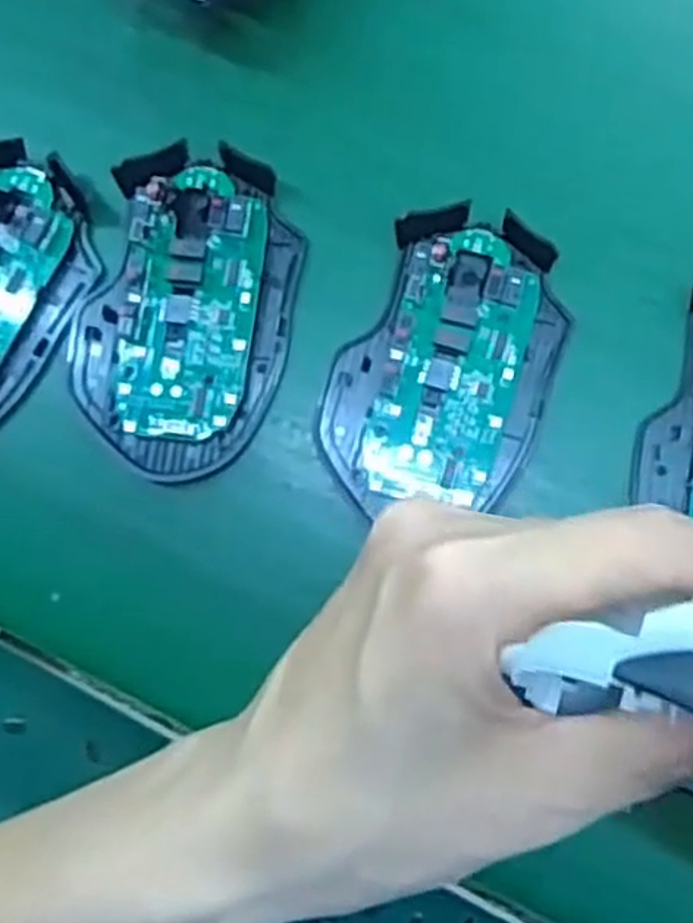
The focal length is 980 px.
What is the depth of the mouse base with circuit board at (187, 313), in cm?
34.4
